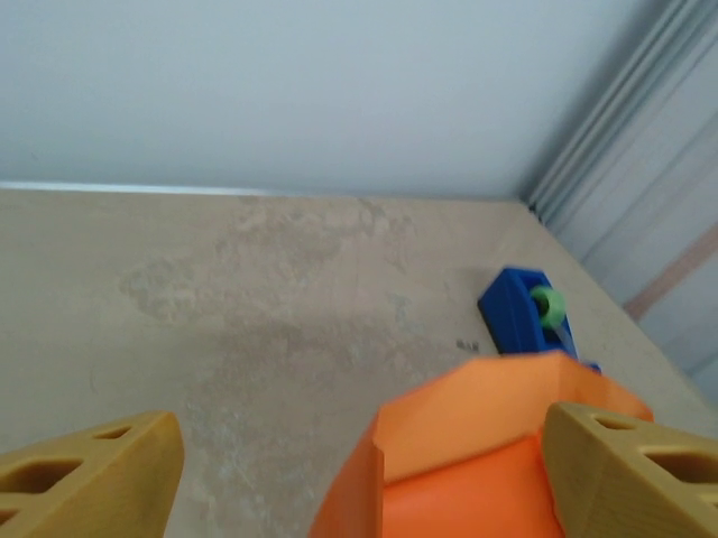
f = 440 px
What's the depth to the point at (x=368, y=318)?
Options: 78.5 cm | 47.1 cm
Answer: 47.1 cm
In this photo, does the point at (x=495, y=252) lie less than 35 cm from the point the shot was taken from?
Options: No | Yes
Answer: No
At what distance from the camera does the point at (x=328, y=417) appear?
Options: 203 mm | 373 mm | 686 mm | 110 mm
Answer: 373 mm
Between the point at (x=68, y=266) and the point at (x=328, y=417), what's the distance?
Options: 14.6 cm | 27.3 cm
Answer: 27.3 cm
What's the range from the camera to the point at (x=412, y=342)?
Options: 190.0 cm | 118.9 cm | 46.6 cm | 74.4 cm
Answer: 46.6 cm
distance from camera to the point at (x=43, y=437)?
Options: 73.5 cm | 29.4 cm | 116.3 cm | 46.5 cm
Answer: 29.4 cm
